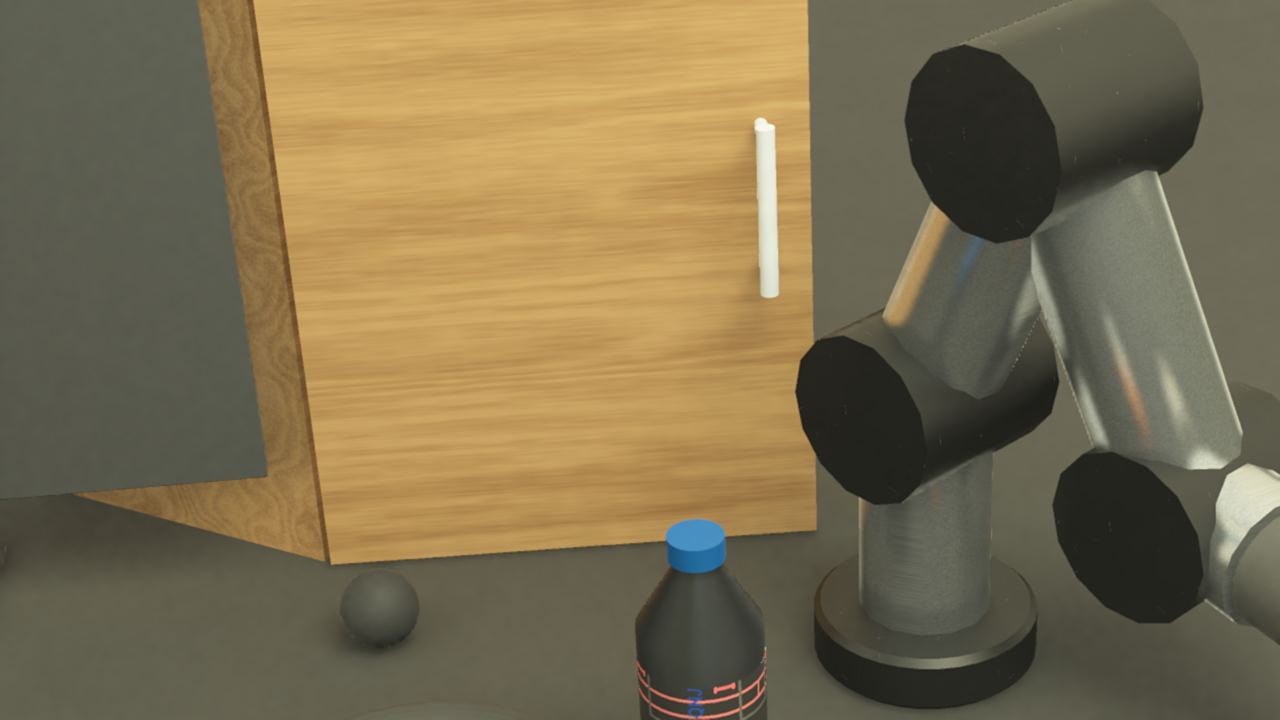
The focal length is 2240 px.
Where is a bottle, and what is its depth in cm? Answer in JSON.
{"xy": [700, 635], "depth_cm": 112.9}
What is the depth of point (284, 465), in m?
1.43
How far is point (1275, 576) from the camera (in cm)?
112.9
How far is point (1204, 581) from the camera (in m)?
1.16
